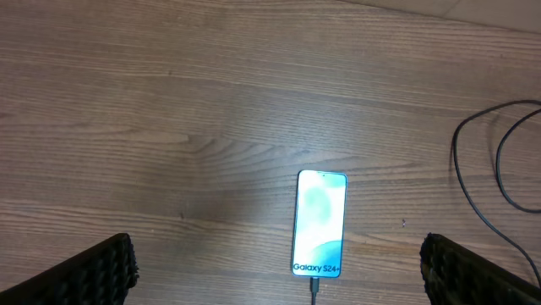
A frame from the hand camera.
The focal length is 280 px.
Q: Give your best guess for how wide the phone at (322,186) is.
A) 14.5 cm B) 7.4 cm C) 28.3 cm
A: B) 7.4 cm
